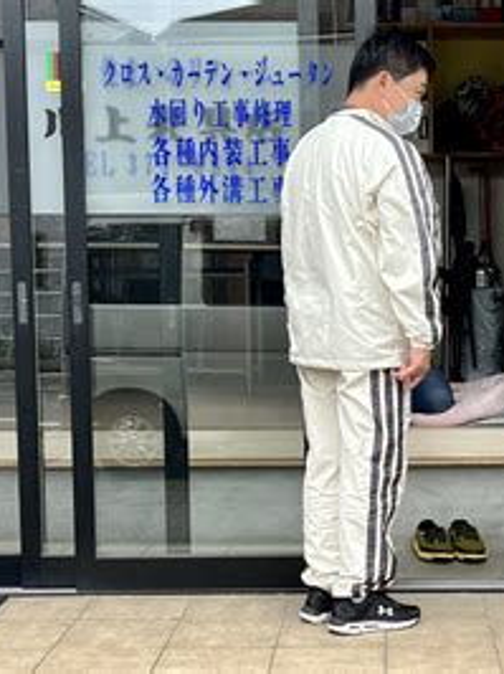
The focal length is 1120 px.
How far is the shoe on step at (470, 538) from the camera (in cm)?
403.9
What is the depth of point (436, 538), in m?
4.020
